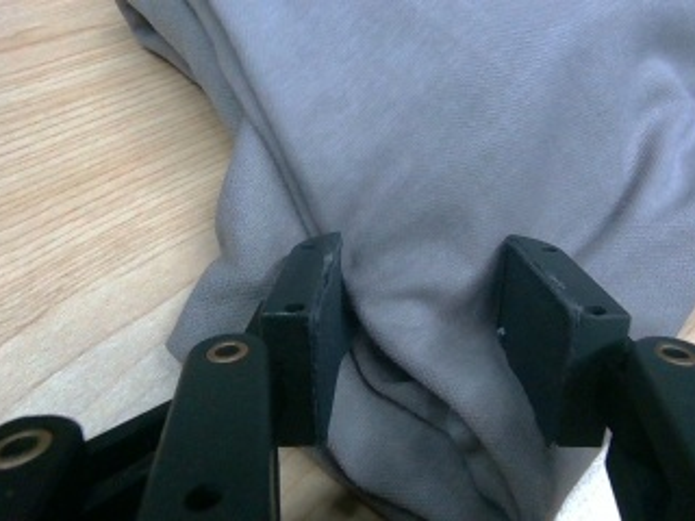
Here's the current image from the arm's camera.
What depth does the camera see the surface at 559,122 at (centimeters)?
~12.7 cm.

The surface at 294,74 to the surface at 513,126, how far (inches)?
~2.4 in.

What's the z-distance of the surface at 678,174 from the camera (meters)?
~0.131 m.

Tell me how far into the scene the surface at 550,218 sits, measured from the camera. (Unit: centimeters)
~11.3 cm.

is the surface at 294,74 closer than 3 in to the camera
No.

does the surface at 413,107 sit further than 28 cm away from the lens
No.

